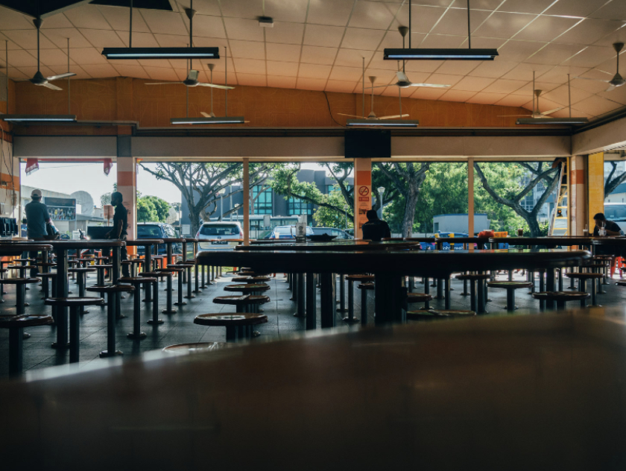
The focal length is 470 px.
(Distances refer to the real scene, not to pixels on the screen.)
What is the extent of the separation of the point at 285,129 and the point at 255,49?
7.02 ft

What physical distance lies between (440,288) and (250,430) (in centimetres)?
549

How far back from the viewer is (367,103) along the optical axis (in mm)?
9258

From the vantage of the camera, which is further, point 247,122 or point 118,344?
point 247,122

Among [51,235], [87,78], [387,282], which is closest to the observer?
[387,282]

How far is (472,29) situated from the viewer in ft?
19.6

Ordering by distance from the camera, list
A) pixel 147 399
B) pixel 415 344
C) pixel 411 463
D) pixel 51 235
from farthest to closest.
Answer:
pixel 51 235
pixel 415 344
pixel 147 399
pixel 411 463

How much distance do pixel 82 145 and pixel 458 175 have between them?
25.2ft

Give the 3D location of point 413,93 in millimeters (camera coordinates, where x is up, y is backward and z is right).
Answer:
(2719, -8945, 1920)

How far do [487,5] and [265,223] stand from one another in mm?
4248

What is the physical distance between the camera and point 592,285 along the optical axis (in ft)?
15.2

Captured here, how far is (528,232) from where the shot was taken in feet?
41.0

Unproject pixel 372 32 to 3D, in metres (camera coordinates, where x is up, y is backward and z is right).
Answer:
(2.73, -6.27, 0.80)

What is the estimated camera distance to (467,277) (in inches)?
141

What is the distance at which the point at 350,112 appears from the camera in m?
9.23

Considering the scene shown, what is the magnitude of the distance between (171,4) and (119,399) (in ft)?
21.6

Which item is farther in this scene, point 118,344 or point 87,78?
point 87,78

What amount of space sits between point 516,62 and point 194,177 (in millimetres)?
10454

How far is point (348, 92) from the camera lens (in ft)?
30.2

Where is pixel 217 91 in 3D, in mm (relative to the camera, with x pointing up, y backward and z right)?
(2784, -9016, -1849)

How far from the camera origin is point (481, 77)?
7777 millimetres

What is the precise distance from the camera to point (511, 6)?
17.3 ft

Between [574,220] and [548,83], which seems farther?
[574,220]
